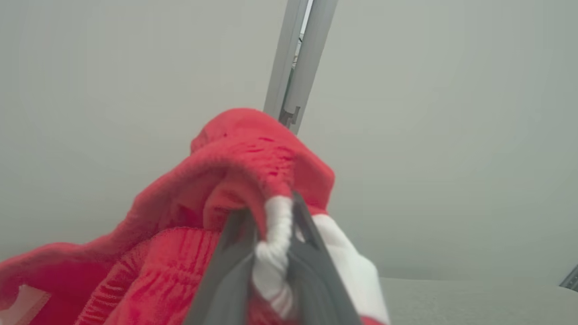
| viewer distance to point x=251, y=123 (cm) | 11.0 |
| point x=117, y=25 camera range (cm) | 46.9 |
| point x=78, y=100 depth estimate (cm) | 50.9 |
